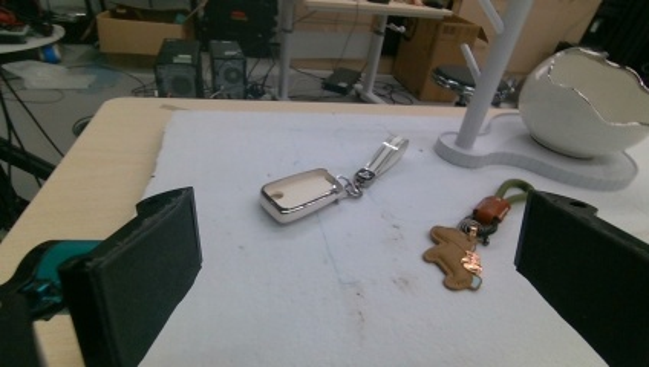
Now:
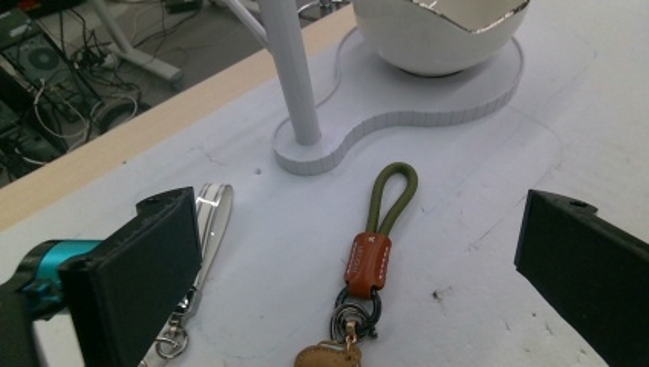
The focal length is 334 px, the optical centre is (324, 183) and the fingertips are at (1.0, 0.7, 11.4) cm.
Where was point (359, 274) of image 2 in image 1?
[486, 210]
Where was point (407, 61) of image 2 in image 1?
[550, 133]
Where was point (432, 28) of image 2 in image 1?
[578, 114]
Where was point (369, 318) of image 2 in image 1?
[486, 232]
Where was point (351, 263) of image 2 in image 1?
[481, 204]
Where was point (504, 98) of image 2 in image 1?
[614, 184]
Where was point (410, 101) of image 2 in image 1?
[541, 158]
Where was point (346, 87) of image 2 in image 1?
[495, 136]
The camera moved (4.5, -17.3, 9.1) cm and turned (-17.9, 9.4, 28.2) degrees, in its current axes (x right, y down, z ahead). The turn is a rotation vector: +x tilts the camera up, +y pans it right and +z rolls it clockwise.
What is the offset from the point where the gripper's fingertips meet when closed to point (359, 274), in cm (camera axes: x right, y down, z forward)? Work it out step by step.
Match in image 1: (486, 210)
Lens distortion: small
Without the rotation = (486, 210) rotated by (17.9, -9.4, -28.2) degrees = (400, 42)
Disparity in y = 42 - 274 = -232 px
Pixels from centre = 42 - 183 = -141 px
Depth = (focal length * move down - pixels from centre * move ahead) / disparity = (334 * (-17.3) - (-141) * 9.1) / (-232) = (-5778.2 - (-1283.1)) / (-232) = -4495.1 / (-232) = 19.4 cm
Right of the camera = (x - centre x) * depth / focal length = (359 - 324) * 19.4 / 334 = 2.0 cm
Down from the camera = (y - centre y) * depth / focal length = (274 - 183) * 19.4 / 334 = 5.3 cm
From the fingertips = (right, down, depth) - fingertips = (2.0, 5.3, 19.4) - (1.0, 0.7, 11.4) = (1.0, 4.6, 8.0) cm
Between the fingers? no
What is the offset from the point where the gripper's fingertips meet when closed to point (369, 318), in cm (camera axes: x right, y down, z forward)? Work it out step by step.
Match in image 1: (486, 232)
Lens distortion: small
Without the rotation = (486, 232) rotated by (17.9, -9.4, -28.2) degrees = (408, 63)
Disparity in y = 63 - 318 = -255 px
Pixels from centre = 63 - 183 = -120 px
Depth = (focal length * move down - pixels from centre * move ahead) / disparity = (334 * (-17.3) - (-120) * 9.1) / (-255) = (-5778.2 - (-1092)) / (-255) = -4686.2 / (-255) = 18.4 cm
Right of the camera = (x - centre x) * depth / focal length = (369 - 324) * 18.4 / 334 = 2.5 cm
Down from the camera = (y - centre y) * depth / focal length = (318 - 183) * 18.4 / 334 = 7.4 cm
From the fingertips = (right, down, depth) - fingertips = (2.5, 7.4, 18.4) - (1.0, 0.7, 11.4) = (1.5, 6.7, 7.0) cm
Between the fingers? no
